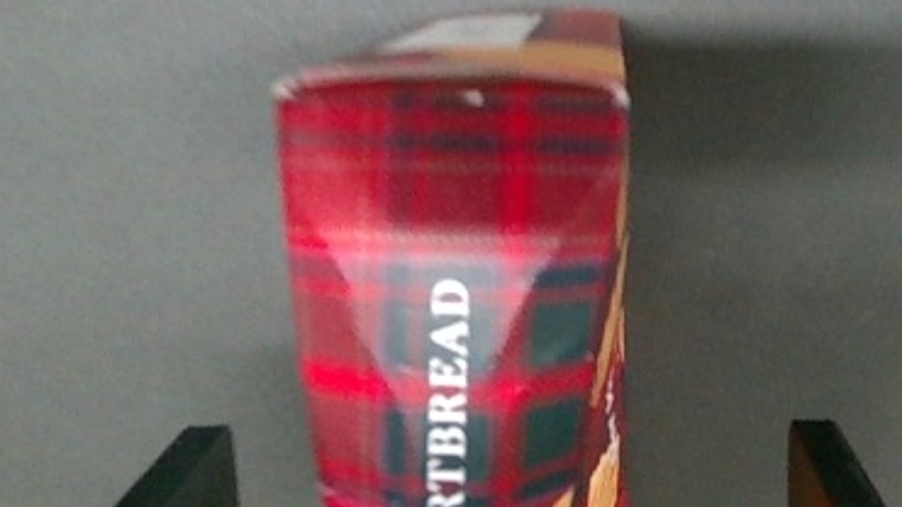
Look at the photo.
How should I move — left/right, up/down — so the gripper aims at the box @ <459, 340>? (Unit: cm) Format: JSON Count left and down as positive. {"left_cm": 0.2, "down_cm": -3.6}
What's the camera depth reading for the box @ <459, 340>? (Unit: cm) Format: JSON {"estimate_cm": 11.2}
